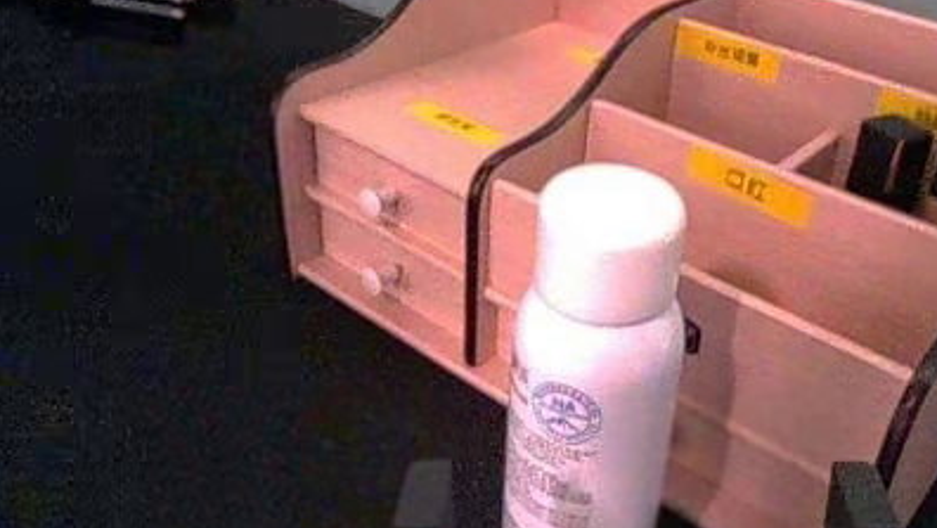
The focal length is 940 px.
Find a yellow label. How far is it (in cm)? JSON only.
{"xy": [737, 178], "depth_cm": 33.8}
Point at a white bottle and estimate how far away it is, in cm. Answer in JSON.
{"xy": [599, 316], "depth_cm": 21.6}
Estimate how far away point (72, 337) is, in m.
0.377
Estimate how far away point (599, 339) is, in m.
0.218
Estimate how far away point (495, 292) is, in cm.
35.3
